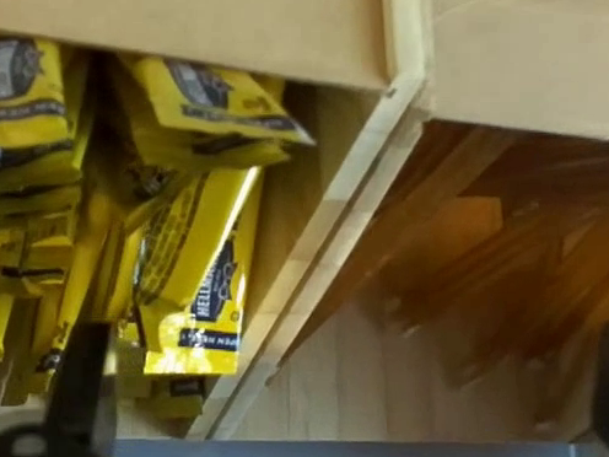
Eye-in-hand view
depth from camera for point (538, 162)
30.4 cm.

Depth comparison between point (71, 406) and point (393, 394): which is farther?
Point (393, 394).

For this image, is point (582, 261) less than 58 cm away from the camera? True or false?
True.

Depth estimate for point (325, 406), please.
36.0 cm.

